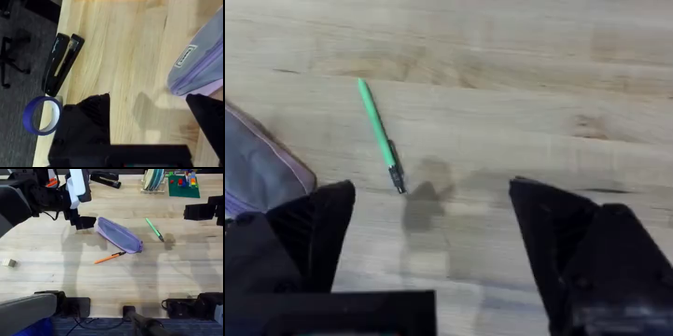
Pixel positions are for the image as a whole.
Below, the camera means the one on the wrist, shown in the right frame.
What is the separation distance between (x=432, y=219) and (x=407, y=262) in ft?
0.184

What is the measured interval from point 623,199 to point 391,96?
0.953 ft

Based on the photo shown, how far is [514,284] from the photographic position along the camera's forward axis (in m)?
0.389

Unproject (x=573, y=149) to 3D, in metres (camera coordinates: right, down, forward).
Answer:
(0.142, -0.021, 0.399)

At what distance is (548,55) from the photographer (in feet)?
1.337

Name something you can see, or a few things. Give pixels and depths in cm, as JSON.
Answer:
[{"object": "green pen", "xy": [379, 136], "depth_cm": 39.6}]

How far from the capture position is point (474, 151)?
400 millimetres

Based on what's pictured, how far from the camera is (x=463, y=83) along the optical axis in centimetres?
40.6

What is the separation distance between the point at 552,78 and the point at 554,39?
0.048m

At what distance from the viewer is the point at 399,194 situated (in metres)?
0.397

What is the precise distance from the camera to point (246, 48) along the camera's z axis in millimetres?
413

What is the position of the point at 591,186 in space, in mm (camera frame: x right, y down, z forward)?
(160, 22, 396)

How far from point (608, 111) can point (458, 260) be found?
0.243m

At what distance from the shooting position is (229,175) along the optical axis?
1.036 ft

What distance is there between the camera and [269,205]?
1.079 ft
